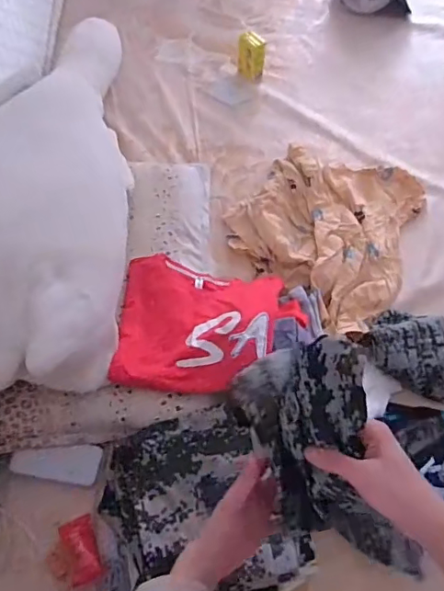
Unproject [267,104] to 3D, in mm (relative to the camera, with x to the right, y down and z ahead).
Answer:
(121, -511, 1403)

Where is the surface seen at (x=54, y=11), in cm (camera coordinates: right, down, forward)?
(-45.9, -78.1, 147.9)

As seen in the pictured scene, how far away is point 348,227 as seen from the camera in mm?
1141

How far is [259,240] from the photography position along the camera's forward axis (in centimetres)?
116.7

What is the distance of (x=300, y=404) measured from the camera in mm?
477

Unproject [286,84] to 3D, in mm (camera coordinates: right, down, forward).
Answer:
(179, -585, 1453)

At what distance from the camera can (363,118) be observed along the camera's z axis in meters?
1.376

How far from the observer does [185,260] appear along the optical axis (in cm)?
112.1

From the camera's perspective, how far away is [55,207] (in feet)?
2.806

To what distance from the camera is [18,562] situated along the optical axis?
93.2 cm

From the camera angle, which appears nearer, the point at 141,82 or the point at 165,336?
the point at 165,336

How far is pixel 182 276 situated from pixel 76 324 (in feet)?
0.919

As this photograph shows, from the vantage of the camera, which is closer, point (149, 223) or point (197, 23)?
point (149, 223)

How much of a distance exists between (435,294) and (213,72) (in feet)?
2.742

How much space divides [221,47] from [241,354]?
1020 mm

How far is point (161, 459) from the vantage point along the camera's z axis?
2.922ft

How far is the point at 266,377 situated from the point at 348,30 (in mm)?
1311

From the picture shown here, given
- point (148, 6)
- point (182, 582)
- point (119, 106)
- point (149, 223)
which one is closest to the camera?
point (182, 582)

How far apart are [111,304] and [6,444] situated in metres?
0.322

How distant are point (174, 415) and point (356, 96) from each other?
1.004m

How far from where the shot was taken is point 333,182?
1.247 meters

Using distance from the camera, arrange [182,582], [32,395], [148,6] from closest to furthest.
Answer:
[182,582] → [32,395] → [148,6]

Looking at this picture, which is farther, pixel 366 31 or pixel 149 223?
pixel 366 31
